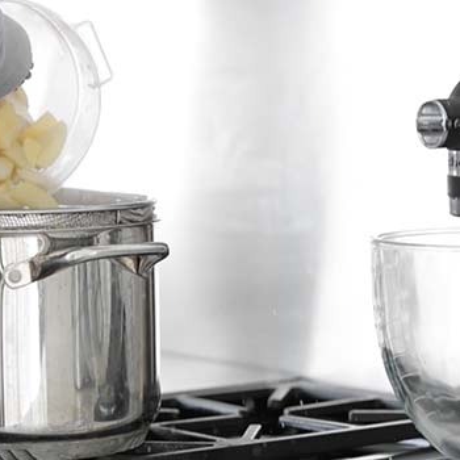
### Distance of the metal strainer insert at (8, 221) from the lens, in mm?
Roughly 1984 mm from the viewpoint.

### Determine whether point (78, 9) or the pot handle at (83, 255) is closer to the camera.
the pot handle at (83, 255)

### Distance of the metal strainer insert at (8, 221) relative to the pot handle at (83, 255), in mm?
Best guess: 69 mm.

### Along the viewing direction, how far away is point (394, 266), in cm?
About 193.4 cm from the camera.

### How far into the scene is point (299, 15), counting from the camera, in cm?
About 243.3 cm.

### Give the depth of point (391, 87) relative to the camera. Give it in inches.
Maybe 91.0 in.

